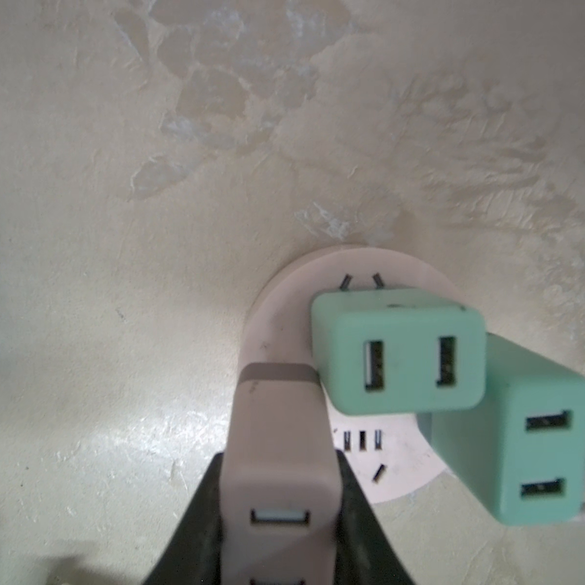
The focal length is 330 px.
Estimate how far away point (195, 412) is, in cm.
16.2
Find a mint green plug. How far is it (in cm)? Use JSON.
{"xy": [514, 445], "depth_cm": 8.5}
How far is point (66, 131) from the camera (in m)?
0.14
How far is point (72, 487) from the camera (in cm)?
16.6
